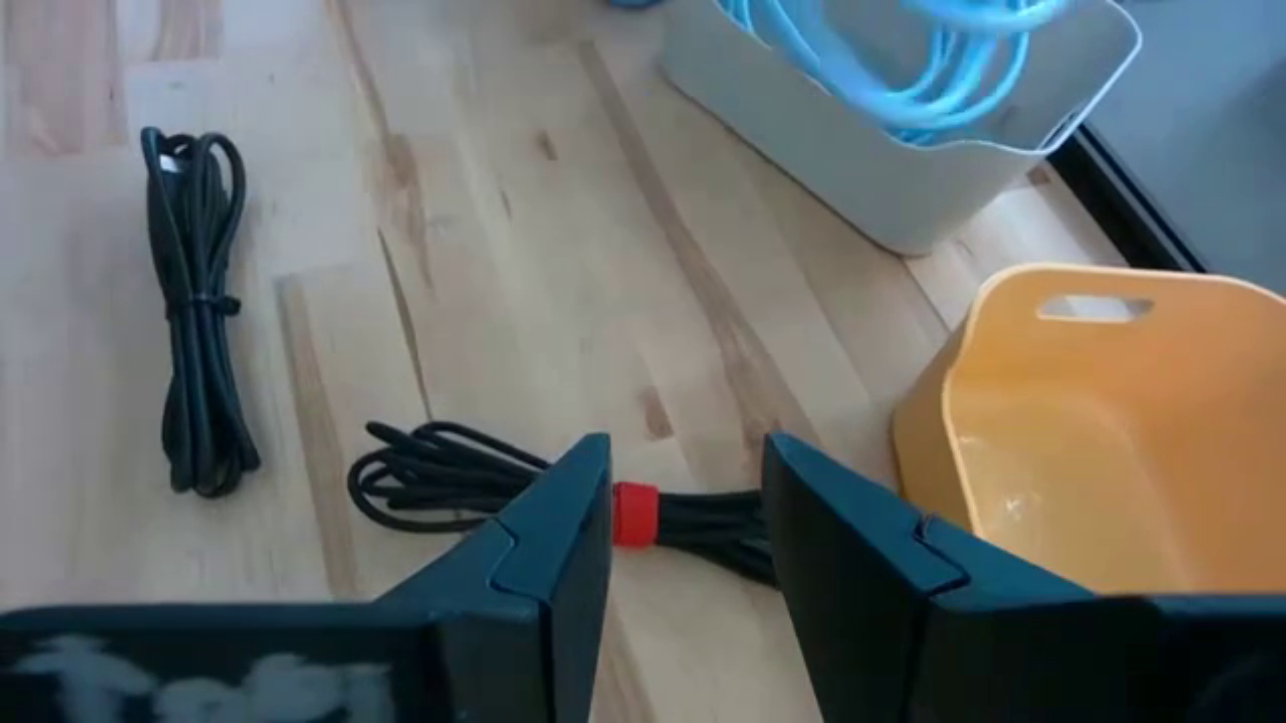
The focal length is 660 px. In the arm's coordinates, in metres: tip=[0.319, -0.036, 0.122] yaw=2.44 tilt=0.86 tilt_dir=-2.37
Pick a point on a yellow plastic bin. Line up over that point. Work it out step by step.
Yellow plastic bin: at (1092, 428)
Going straight down, the gripper lands at: (624, 592)
Offset right in the picture ≈ 0.207 m
Offset up in the picture ≈ 0.073 m
Picture right, in the arm's axes = (cos(yaw), sin(yaw)) = (cos(2.44), sin(2.44)) = (-0.764, 0.645)
Picture up, in the arm's axes = (-sin(yaw), cos(yaw)) = (-0.645, -0.764)
Move = offset right * picture right + offset up * picture up = 0.207 * (-0.764, 0.645) + 0.073 * (-0.645, -0.764) = (-0.205, 0.078) m
New position = tip + move = (0.319, -0.036) + (-0.205, 0.078) = (0.114, 0.042) m
Distance to move = sqrt((-0.205)^2 + 0.078^2) = 0.219 m
Lined up before the move (within 0.02 m)? 0.219 >= 0.02, so no
